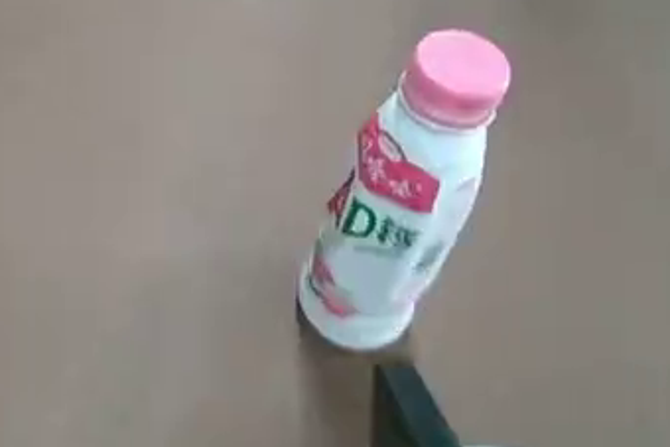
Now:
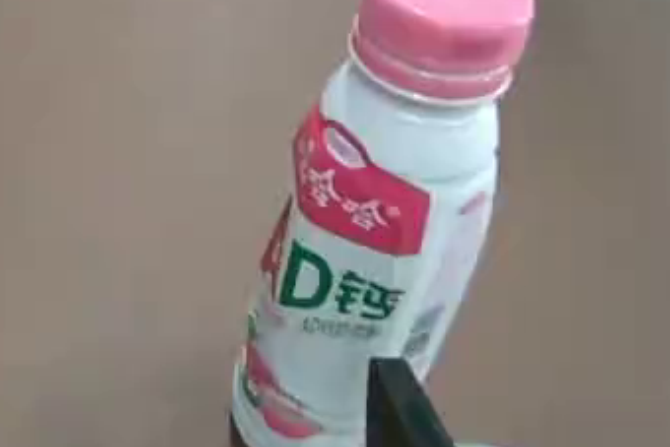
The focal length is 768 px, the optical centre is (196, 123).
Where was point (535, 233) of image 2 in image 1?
[527, 184]
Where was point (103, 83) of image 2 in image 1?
[201, 46]
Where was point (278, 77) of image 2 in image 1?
[339, 46]
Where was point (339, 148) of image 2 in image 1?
[387, 147]
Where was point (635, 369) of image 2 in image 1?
[585, 287]
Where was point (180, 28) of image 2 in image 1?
out of view
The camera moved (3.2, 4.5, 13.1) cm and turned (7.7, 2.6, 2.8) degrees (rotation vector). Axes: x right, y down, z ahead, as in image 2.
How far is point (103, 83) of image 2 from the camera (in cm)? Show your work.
Match in image 1: (201, 46)
Lens distortion: small
With the camera's turn undone = (201, 46) rotated by (-7.7, -2.6, -2.8) degrees = (165, 150)
Parallax in y = 150 - 83 = 67 px
Pixels from centre = 150 - 123 = 27 px
Depth = (focal length * move down - pixels from centre * move ahead) / parallax = (768 * 4.5 - 27 * 13.1) / 67 = (3456 - 353.7) / 67 = 3102.3 / 67 = 46.3 cm
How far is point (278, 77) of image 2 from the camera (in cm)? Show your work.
Match in image 1: (339, 46)
Lens distortion: small
With the camera's turn undone = (339, 46) rotated by (-7.7, -2.6, -2.8) degrees = (301, 144)
Parallax in y = 144 - 77 = 67 px
Pixels from centre = 144 - 123 = 21 px
Depth = (focal length * move down - pixels from centre * move ahead) / parallax = (768 * 4.5 - 21 * 13.1) / 67 = (3456 - 275.1) / 67 = 3180.9 / 67 = 47.5 cm
